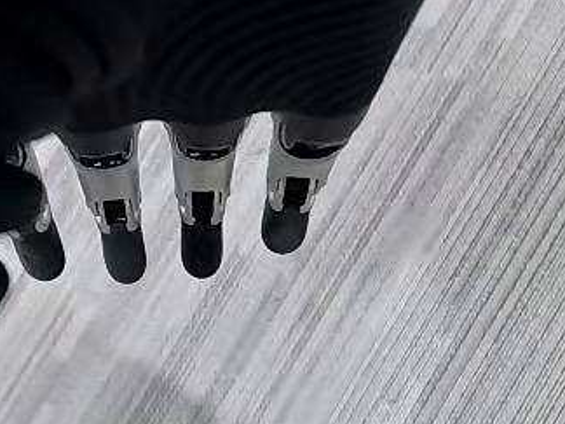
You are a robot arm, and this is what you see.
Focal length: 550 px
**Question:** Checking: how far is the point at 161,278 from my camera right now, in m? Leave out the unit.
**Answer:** 0.725

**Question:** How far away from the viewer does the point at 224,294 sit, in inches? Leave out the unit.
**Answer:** 27.3

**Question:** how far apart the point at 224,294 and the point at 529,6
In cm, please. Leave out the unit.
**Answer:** 49.9

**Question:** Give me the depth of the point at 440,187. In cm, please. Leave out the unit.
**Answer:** 68.5

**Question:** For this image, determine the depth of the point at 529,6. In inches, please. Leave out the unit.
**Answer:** 30.4

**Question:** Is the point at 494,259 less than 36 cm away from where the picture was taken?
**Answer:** No.

